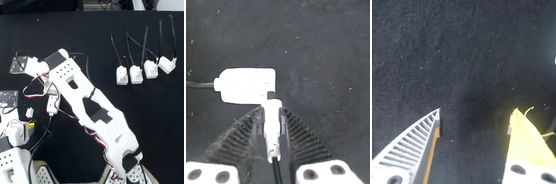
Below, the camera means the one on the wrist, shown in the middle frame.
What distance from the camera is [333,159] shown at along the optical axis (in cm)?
8.2

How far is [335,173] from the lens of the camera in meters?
0.075

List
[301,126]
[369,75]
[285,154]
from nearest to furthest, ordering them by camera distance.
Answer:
[301,126]
[369,75]
[285,154]

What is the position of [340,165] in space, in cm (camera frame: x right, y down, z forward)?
(2.7, 3.2, 7.7)

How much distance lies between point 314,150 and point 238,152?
0.038 m

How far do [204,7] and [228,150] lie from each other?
0.119 meters

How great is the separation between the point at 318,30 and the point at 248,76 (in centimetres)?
7.5

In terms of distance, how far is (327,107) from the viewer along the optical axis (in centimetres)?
18.7

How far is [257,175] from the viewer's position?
218 millimetres

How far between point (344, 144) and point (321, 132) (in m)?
0.034

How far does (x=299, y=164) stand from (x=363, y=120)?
144 millimetres

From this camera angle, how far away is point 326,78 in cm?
17.4

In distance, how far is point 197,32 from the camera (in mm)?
152

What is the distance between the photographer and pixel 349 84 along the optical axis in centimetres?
17.8

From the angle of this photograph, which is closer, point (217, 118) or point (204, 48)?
point (204, 48)

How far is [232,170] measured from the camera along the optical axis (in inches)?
2.95

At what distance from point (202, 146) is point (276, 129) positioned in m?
0.121

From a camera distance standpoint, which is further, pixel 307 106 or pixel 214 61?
pixel 307 106

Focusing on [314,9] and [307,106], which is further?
[307,106]

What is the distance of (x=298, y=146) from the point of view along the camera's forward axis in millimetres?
90

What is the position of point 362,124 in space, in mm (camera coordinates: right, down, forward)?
(96, 36, 197)

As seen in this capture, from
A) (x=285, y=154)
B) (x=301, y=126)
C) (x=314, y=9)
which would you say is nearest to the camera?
(x=301, y=126)

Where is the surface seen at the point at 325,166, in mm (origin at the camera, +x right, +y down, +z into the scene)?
(21, 33, 76)
